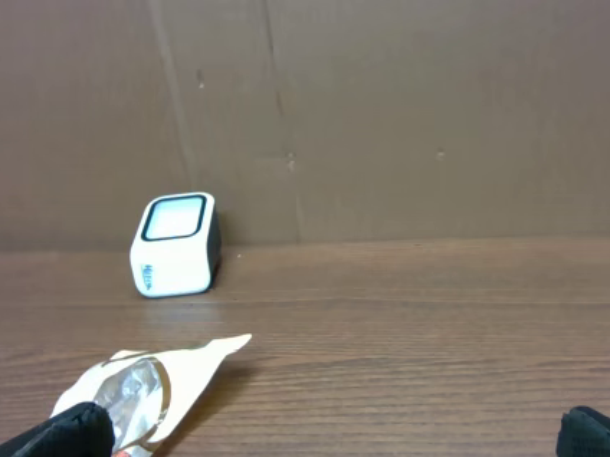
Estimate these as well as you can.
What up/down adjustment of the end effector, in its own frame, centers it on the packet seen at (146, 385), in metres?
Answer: down by 0.154 m
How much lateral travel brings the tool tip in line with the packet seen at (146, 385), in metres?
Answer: left by 0.141 m
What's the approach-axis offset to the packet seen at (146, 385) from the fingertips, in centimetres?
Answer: 19.5 cm
